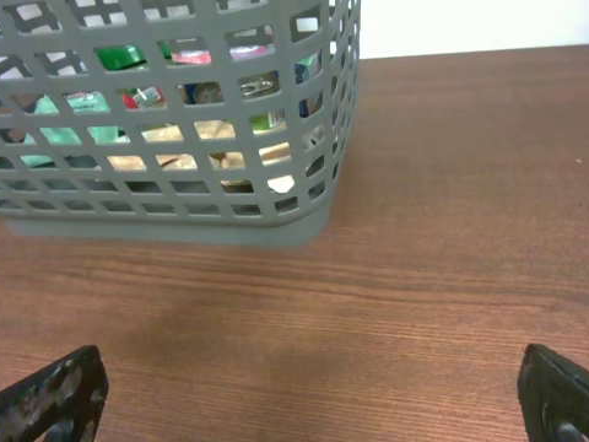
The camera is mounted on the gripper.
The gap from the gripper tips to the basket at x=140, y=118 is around 192 mm.
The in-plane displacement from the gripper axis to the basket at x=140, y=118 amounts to 102 mm left and 29 mm up.
